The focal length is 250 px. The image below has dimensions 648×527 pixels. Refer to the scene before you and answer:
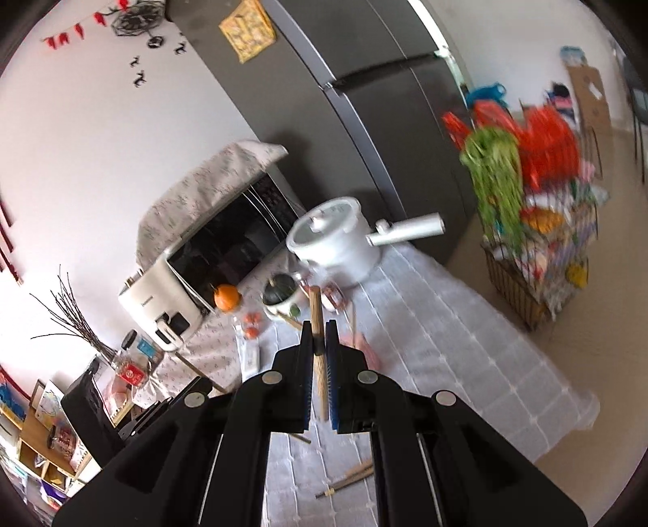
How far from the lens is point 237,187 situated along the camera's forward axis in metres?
0.73

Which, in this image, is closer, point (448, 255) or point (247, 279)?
point (247, 279)

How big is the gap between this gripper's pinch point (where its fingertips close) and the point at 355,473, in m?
0.38

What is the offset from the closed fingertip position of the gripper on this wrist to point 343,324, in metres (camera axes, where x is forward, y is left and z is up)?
(0.492, -0.058, -0.106)

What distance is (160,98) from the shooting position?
0.74 m

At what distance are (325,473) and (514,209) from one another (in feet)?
1.91

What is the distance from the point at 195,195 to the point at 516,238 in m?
0.83

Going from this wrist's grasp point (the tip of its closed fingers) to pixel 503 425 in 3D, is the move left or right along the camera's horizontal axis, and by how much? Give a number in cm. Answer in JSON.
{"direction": "right", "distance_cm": 28.2}

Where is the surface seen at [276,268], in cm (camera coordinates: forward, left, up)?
(92.8, 16.2, -0.3)

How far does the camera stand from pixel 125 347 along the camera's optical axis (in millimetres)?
681

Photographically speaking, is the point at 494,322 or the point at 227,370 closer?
the point at 494,322

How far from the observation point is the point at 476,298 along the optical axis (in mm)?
451

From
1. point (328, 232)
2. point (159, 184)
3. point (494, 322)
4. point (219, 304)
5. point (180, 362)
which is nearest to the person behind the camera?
point (494, 322)

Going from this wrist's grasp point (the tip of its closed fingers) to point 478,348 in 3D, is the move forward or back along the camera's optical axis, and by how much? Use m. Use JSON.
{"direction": "forward", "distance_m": 0.245}

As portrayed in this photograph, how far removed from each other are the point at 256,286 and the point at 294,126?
59.4cm

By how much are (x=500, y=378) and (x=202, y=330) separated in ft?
2.93

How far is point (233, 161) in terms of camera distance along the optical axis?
70.2 cm

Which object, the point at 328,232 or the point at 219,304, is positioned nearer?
the point at 328,232

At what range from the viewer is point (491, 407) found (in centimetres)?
28.2

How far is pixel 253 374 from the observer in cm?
61.8

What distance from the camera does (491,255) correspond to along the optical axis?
2.022 feet

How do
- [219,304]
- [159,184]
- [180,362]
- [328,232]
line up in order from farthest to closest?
[159,184], [180,362], [219,304], [328,232]

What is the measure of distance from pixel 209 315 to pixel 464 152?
2.986ft

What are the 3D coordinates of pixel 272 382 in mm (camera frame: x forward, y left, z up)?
(76, 16, -38)

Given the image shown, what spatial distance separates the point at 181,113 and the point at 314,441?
4.107ft

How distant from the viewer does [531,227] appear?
14.32 inches

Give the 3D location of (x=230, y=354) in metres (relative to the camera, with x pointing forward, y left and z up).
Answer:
(0.882, 0.345, -0.333)
